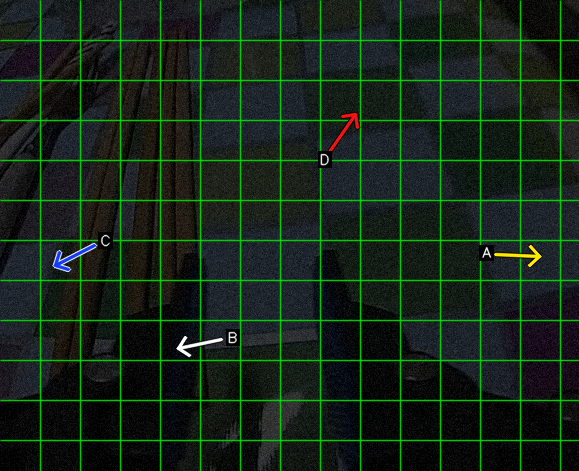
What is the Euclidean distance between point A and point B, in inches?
about 5.0 inches
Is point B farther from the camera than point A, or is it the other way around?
point A
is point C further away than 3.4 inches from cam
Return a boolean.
true
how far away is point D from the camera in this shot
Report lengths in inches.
about 9.0 inches
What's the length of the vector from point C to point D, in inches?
about 5.6 inches
